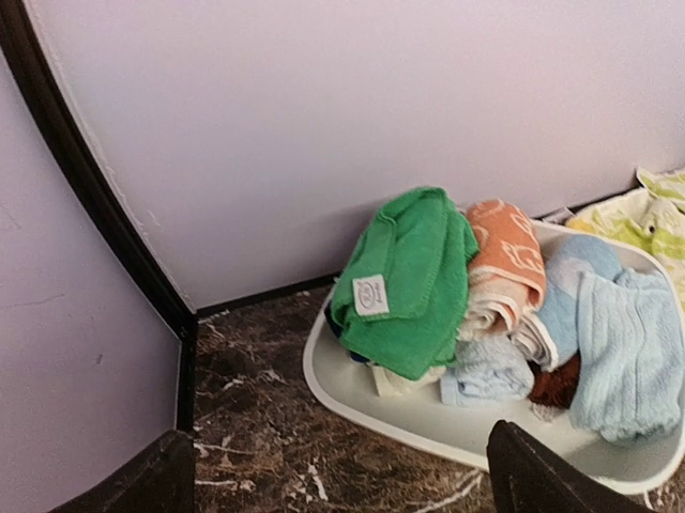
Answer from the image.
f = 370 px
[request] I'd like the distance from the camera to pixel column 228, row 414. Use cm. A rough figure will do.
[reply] It's roughly 37 cm from the lens.
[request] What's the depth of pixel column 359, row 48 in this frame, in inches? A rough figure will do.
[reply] Approximately 13 in.
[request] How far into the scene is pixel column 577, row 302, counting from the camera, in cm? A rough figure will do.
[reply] Looks like 27 cm.
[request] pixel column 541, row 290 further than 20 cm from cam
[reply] Yes
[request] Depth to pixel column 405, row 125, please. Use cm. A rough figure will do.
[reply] It's roughly 39 cm from the lens.
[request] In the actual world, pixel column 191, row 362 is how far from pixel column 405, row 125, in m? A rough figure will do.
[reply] 0.40 m or so.
